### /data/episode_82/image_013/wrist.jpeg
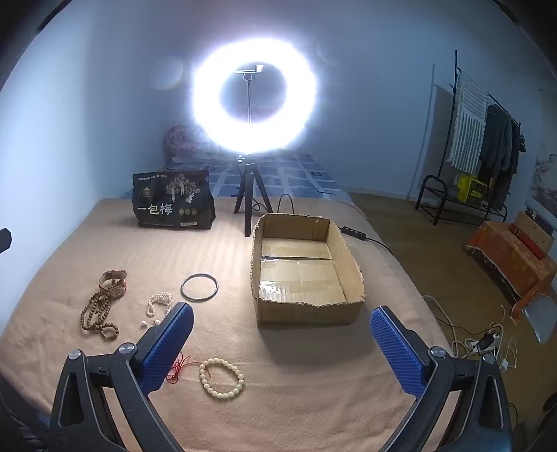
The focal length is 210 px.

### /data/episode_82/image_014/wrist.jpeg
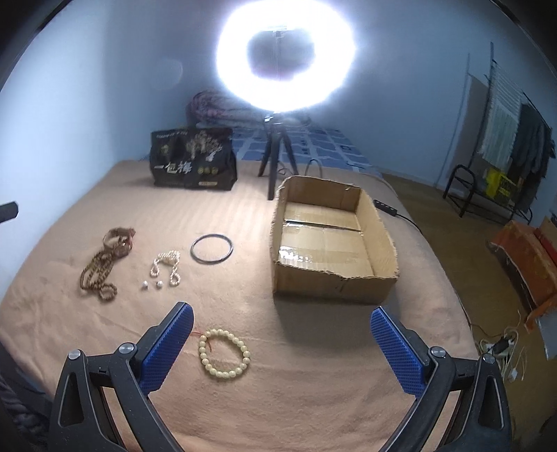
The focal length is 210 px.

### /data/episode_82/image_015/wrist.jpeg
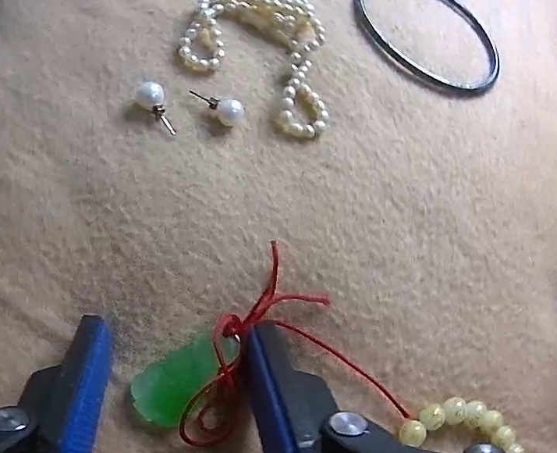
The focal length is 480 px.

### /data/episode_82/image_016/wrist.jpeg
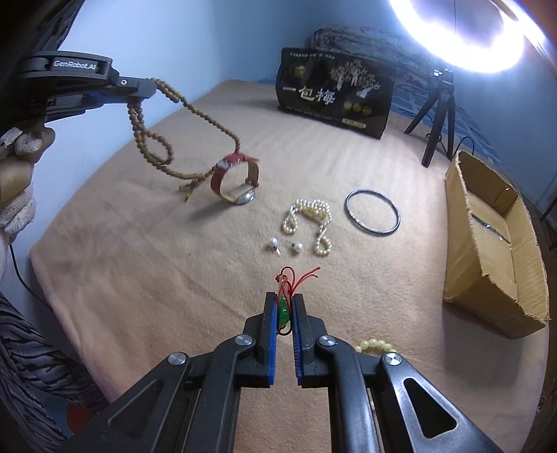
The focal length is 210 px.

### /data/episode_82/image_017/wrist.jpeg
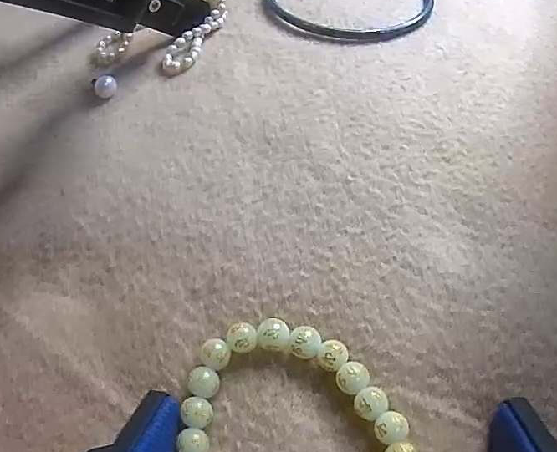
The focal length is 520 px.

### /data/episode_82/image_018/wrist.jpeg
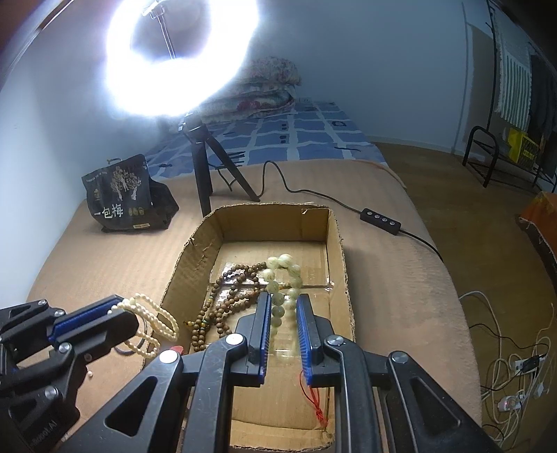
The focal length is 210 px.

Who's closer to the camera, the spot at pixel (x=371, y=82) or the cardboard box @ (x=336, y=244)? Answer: The cardboard box @ (x=336, y=244) is in front.
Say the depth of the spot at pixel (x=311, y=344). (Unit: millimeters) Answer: Estimated at 77 millimetres.
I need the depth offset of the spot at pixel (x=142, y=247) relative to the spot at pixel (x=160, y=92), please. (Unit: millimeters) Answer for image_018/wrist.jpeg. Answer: The spot at pixel (x=142, y=247) is farther by 118 millimetres.
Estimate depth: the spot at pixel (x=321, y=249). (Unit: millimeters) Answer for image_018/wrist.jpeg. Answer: That's 288 millimetres.
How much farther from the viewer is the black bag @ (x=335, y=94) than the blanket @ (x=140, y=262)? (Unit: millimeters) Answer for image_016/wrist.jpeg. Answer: I'd say 128 millimetres.
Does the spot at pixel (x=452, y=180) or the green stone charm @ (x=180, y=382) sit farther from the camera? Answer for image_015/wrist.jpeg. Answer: The spot at pixel (x=452, y=180) sits farther back.
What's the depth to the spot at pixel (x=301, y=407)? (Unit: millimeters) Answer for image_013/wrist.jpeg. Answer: The camera is 206 millimetres from the spot at pixel (x=301, y=407).
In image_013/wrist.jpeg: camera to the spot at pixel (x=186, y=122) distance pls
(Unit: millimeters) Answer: It's roughly 1026 millimetres from the lens.
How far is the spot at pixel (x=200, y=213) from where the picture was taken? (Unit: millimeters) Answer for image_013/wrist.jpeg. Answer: About 510 millimetres from the camera.
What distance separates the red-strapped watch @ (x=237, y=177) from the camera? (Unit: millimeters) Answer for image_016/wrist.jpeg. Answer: 269 millimetres or so.
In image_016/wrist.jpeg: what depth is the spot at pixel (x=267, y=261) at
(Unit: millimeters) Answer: The depth is 200 millimetres.
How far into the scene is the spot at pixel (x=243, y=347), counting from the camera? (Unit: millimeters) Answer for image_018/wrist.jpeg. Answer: The camera is 75 millimetres from the spot at pixel (x=243, y=347).
